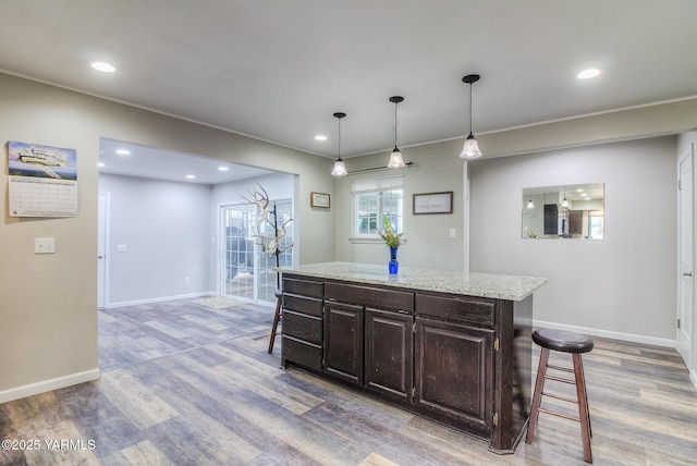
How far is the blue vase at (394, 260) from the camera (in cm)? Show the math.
Edge pixels: (393, 246), (393, 275)
Actual span ≈ 24.8 cm
Apparent span = 275 − 246 = 29 px
Focal length ≈ 350 px
Depth = focal length × actual span / apparent span = 350 × 24.8 / 29 = 299.3 cm
